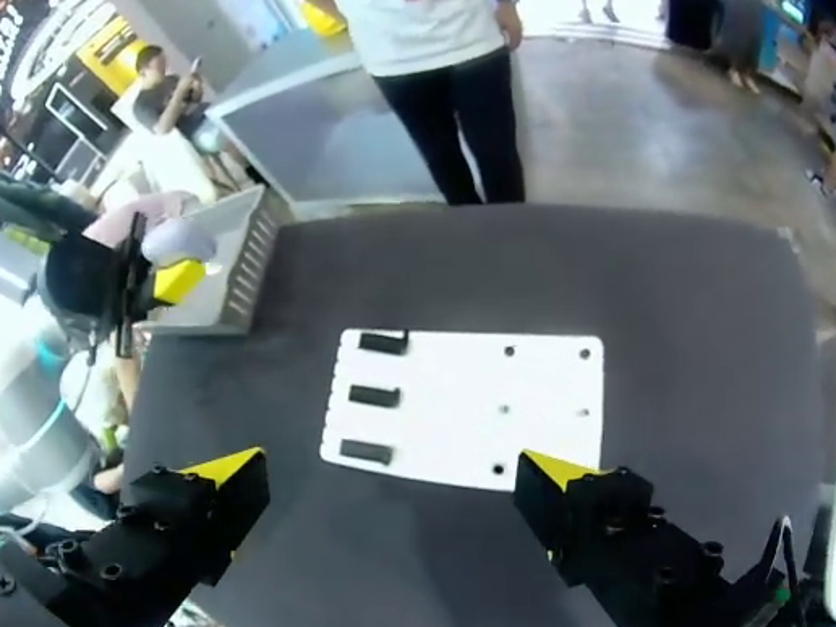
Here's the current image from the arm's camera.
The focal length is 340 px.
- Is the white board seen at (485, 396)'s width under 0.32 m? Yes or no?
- yes
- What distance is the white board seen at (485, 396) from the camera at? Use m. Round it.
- 0.34 m
